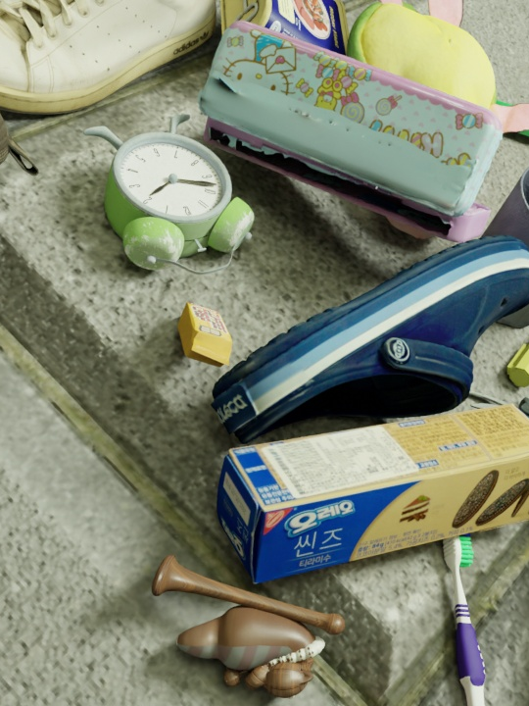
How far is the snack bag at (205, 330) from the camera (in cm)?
54.7
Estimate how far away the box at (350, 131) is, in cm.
62.6
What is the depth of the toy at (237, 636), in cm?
47.3
